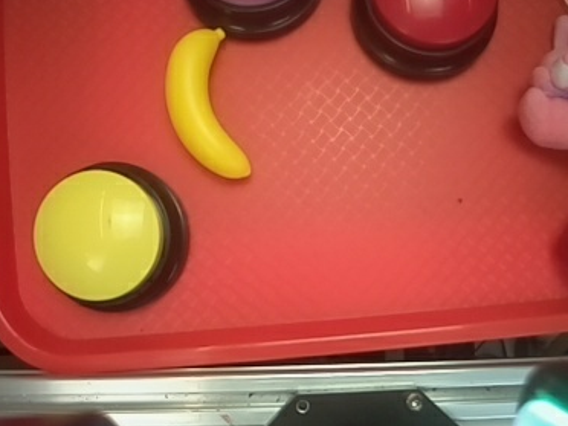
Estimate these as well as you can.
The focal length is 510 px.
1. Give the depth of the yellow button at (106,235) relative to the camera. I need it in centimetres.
roughly 26.8 cm
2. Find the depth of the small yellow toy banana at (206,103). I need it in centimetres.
roughly 29.8 cm
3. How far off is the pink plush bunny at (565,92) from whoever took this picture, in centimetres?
roughly 28.2 cm
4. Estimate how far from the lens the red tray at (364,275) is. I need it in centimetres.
roughly 29.6 cm
